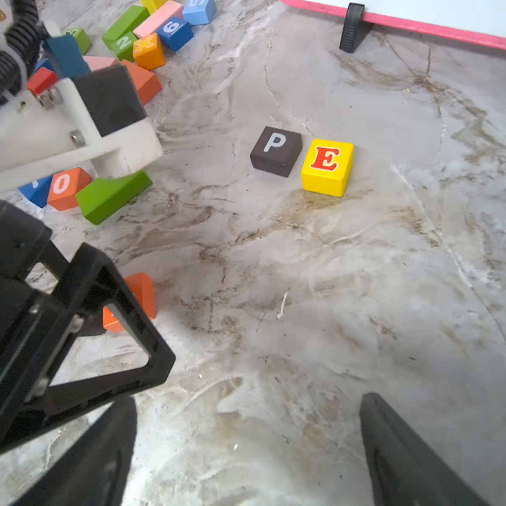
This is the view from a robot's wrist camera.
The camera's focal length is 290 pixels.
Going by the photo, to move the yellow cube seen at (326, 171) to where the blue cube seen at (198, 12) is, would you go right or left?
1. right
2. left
2
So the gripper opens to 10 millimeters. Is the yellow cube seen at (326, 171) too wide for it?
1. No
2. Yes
2
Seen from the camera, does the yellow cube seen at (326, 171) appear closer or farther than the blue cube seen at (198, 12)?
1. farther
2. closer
2
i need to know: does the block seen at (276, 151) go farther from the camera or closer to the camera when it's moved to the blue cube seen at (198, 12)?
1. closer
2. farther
2
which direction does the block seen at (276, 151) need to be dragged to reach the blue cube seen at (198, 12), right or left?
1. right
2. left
2
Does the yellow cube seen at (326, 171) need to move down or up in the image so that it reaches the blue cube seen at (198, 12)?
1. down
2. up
2
